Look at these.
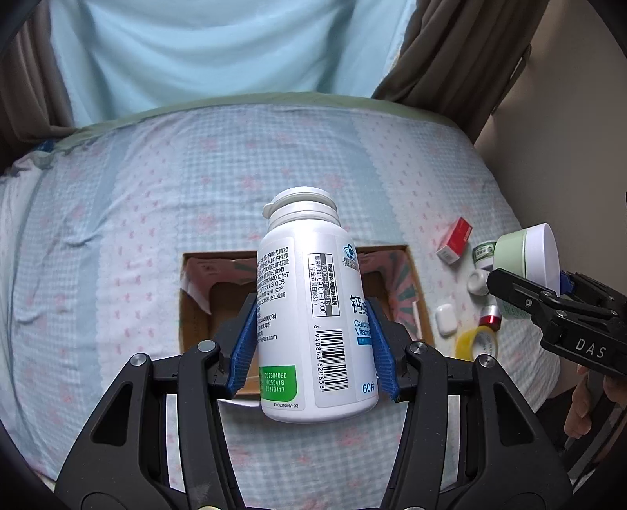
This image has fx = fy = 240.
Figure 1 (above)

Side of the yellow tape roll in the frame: right.
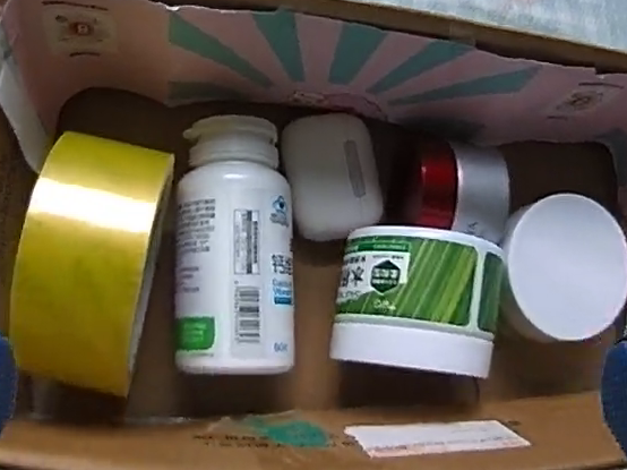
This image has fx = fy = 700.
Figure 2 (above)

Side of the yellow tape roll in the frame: left.
